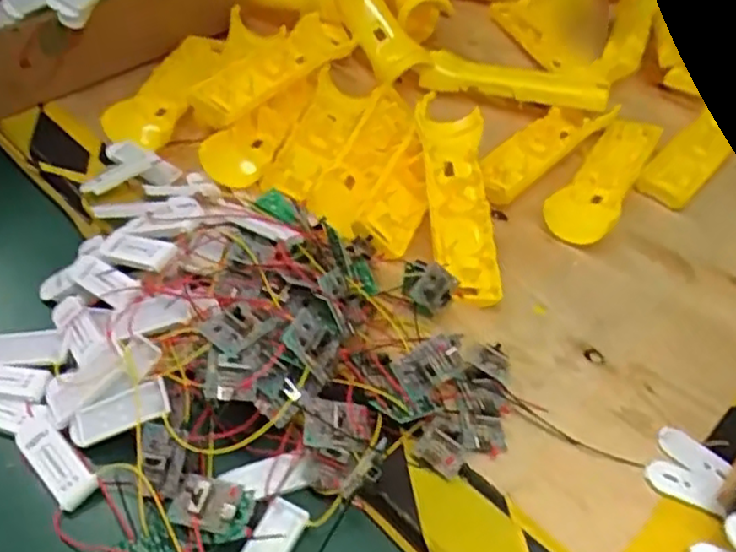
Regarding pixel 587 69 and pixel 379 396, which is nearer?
pixel 379 396

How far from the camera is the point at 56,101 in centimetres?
52.8

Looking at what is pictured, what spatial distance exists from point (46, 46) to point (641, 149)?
454mm

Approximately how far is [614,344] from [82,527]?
0.324m

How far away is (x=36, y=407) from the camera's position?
14.88 inches

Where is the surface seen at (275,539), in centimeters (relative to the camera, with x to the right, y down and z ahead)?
(-4.6, 13.2, 33.9)

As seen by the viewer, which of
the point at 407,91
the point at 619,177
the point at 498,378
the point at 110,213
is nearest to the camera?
the point at 498,378

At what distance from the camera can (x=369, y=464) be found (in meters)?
0.338

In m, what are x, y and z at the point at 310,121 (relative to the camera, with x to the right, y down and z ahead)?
(-0.044, -0.117, 0.512)

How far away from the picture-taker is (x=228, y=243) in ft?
1.334

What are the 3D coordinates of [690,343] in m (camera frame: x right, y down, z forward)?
(0.207, 0.043, 0.435)

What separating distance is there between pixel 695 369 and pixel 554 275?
10.4 centimetres

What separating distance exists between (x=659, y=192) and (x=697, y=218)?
0.109ft

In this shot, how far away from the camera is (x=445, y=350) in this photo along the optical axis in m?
0.373

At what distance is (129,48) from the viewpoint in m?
0.544

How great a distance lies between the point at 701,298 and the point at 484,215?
16.1 centimetres

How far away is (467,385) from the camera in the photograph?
15.32 inches

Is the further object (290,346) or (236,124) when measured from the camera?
(236,124)

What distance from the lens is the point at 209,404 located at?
14.61 inches

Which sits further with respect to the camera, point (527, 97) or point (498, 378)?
point (527, 97)

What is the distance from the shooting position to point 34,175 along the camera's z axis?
49.2 centimetres

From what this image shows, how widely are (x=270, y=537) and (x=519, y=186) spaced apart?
0.989ft

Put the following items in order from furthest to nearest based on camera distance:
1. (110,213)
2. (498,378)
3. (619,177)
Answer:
(619,177)
(110,213)
(498,378)
